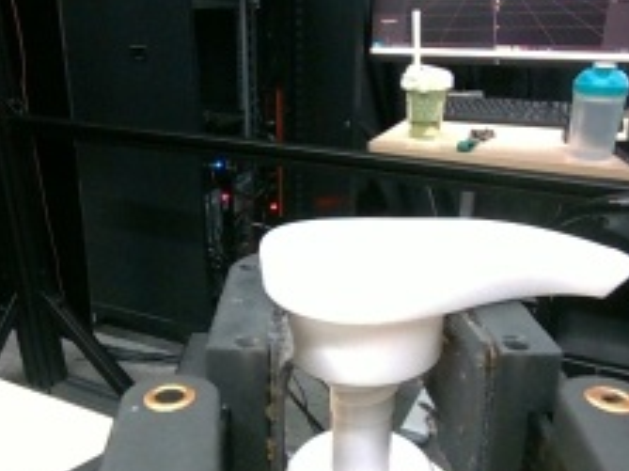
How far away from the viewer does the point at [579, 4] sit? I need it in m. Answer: 1.345 metres, roughly.
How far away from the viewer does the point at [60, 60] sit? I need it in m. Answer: 1.406 metres, roughly.
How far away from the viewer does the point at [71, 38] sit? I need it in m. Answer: 1.557 metres, roughly.
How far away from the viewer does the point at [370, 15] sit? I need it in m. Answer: 1.495 metres, roughly.
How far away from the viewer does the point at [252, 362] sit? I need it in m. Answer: 0.076 metres, roughly.
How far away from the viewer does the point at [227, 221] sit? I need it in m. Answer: 1.933 metres, roughly.
